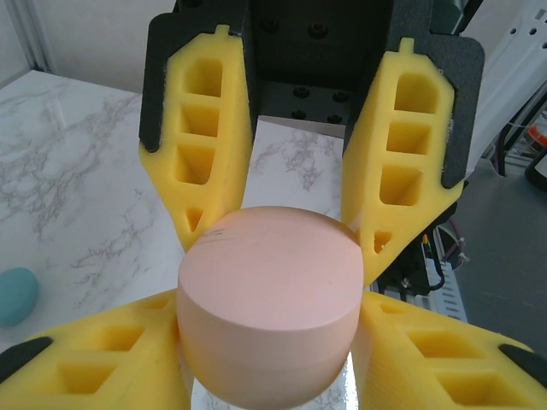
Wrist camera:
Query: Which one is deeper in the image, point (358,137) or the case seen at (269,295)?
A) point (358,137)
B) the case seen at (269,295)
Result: A) point (358,137)
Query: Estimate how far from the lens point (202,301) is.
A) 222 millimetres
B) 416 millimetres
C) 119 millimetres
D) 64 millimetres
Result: D) 64 millimetres
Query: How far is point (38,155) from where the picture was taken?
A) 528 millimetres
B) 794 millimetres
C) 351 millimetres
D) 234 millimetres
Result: A) 528 millimetres
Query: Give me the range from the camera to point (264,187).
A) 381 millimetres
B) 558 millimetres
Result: B) 558 millimetres
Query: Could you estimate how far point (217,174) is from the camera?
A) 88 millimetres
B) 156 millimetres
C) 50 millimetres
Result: A) 88 millimetres
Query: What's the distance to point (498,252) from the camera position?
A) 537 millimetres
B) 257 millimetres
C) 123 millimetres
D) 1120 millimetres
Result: A) 537 millimetres
